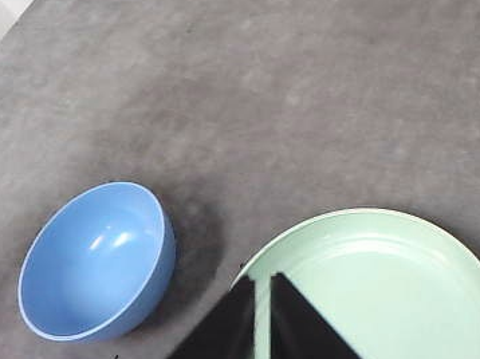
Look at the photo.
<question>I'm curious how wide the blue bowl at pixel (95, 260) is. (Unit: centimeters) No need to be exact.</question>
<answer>13 centimeters.</answer>
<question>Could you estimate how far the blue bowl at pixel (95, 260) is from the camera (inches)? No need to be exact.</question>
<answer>21 inches.</answer>
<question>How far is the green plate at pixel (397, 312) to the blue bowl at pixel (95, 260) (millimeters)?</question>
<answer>267 millimeters.</answer>
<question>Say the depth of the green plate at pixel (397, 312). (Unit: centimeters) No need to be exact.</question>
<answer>41 centimeters.</answer>
